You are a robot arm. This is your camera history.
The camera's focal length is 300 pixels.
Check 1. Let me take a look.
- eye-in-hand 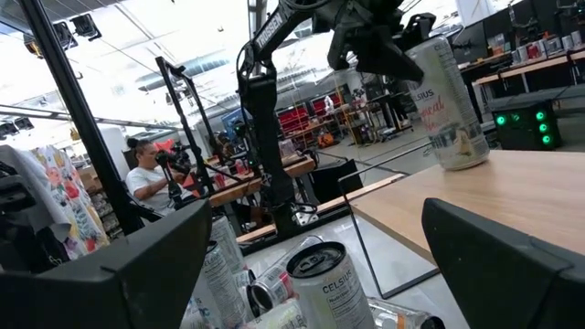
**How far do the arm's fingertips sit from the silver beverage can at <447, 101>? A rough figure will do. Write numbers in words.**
three hundred eight millimetres

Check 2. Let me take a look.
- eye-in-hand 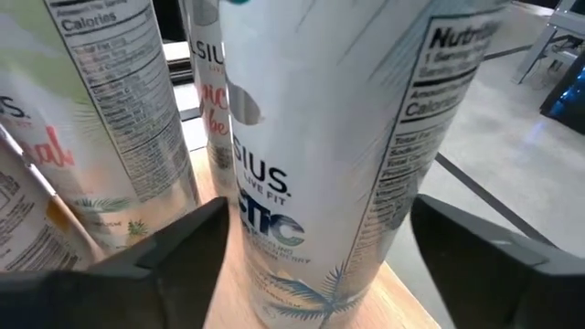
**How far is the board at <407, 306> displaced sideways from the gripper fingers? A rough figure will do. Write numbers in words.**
right by forty-seven millimetres

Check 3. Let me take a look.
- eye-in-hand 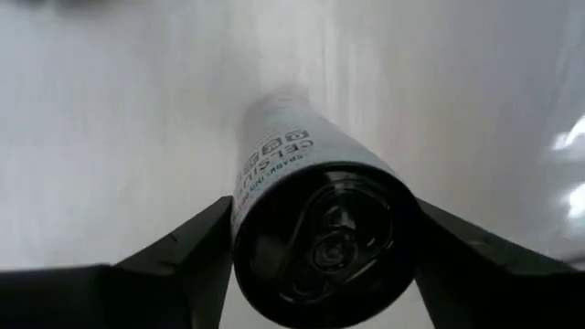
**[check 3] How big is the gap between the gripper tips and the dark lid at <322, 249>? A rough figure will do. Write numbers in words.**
twenty-four millimetres

